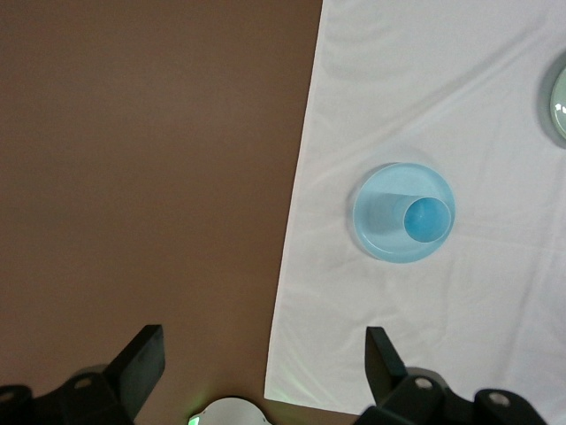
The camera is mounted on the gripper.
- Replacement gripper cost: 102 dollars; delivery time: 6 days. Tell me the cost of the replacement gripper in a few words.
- 102 dollars
- How far does pixel (370, 374) lie from the point of view of this shot?
- It's 140 mm away.
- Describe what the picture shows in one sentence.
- A blue cup rests on a blue plate on a white cloth beside a brown surface, with black gripper fingers at the bottom edge.
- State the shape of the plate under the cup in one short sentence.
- The plate is round.
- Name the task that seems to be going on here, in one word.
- Tableware-handling
